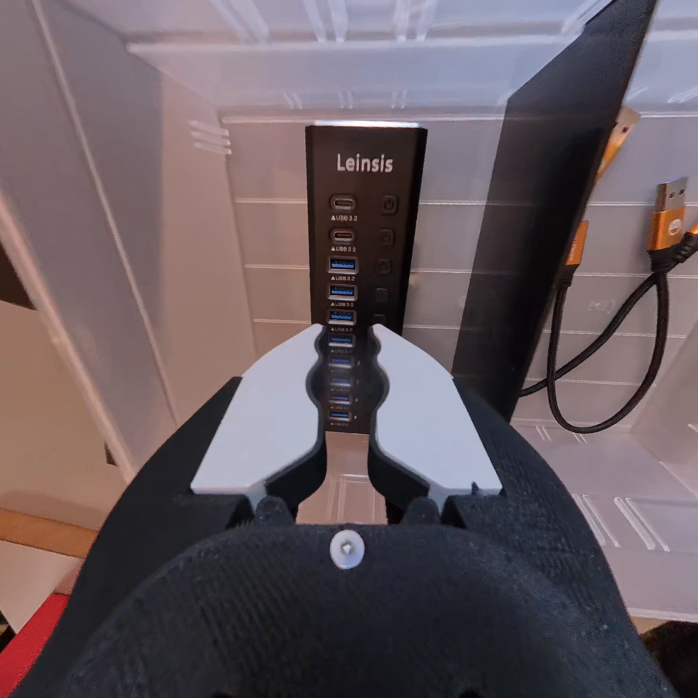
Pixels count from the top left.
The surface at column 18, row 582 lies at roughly 0.343 m from the camera.
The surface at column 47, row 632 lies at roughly 0.318 m from the camera.
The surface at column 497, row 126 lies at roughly 0.134 m from the camera.
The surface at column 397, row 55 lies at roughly 0.097 m from the camera.
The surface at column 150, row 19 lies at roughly 0.087 m from the camera.
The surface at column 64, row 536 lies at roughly 0.313 m from the camera.
